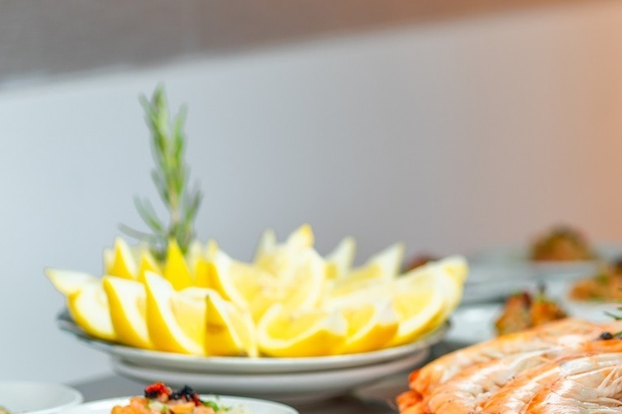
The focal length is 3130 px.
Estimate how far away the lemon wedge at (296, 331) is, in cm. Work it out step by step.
Edge pixels: (256, 331), (347, 331)
True size: about 4.6 cm
Apparent size = 347 - 256 = 91 px
Distance from the camera = focal length * true size / apparent size = 3130 * 4.6 / 91 = 158.2 cm
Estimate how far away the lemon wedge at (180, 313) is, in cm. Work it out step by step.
Edge pixels: (162, 276), (162, 351)
True size: about 3.7 cm
Apparent size = 351 - 276 = 75 px
Distance from the camera = focal length * true size / apparent size = 3130 * 3.7 / 75 = 154.4 cm
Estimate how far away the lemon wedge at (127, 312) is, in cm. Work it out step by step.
Edge pixels: (121, 277), (137, 347)
True size: about 3.6 cm
Apparent size = sqrt((137 - 121)^2 + (347 - 277)^2) = 72 px
Distance from the camera = focal length * true size / apparent size = 3130 * 3.6 / 72 = 156.5 cm
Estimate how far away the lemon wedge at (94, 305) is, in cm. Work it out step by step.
Edge pixels: (88, 277), (103, 339)
True size: about 3.2 cm
Apparent size = sqrt((103 - 88)^2 + (339 - 277)^2) = 64 px
Distance from the camera = focal length * true size / apparent size = 3130 * 3.2 / 64 = 156.5 cm
